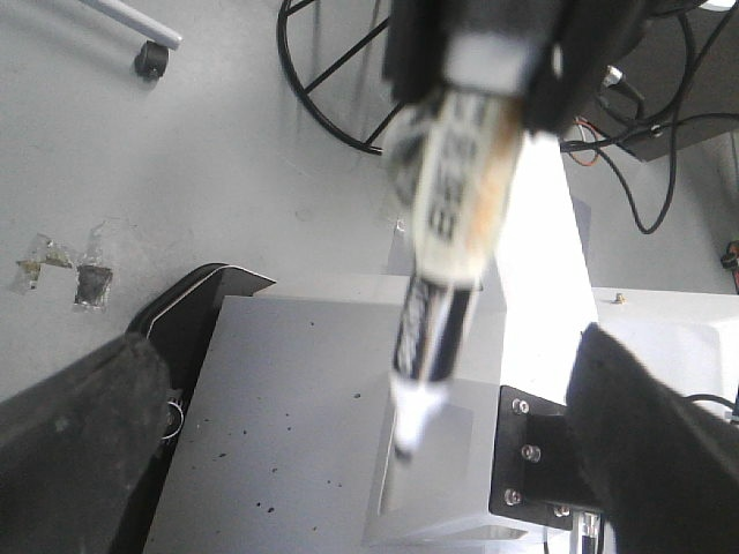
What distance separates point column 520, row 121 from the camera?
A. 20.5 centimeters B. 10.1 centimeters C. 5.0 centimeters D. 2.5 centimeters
B.
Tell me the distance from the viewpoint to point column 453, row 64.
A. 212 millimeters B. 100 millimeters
B.
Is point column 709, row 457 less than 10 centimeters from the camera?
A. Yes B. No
A.
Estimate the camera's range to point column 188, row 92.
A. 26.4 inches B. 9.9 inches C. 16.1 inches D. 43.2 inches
D.
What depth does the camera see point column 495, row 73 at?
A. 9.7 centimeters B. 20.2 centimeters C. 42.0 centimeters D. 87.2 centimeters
A.
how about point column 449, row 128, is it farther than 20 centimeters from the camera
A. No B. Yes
A.
